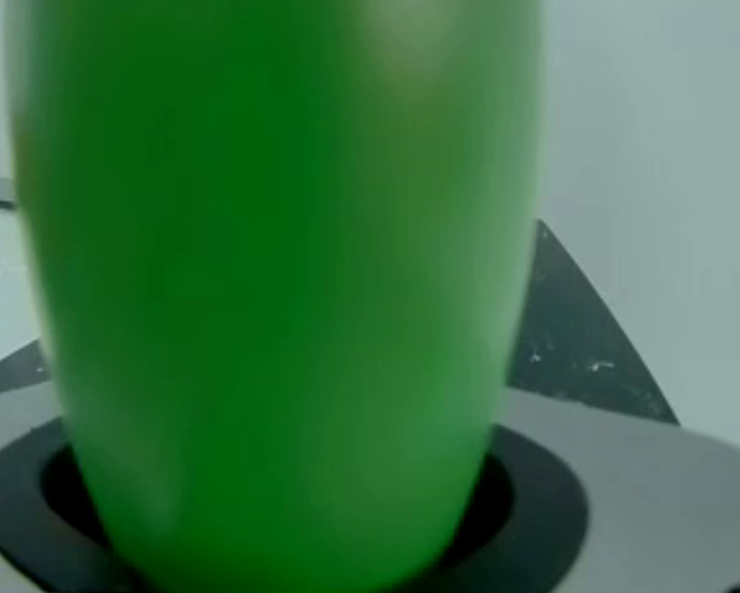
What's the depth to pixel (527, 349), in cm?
19.1
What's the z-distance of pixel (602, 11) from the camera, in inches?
11.0
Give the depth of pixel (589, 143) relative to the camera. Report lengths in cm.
33.7
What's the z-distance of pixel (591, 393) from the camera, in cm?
16.3
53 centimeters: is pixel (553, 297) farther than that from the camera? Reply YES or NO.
NO
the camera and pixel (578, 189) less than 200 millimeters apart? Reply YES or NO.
NO
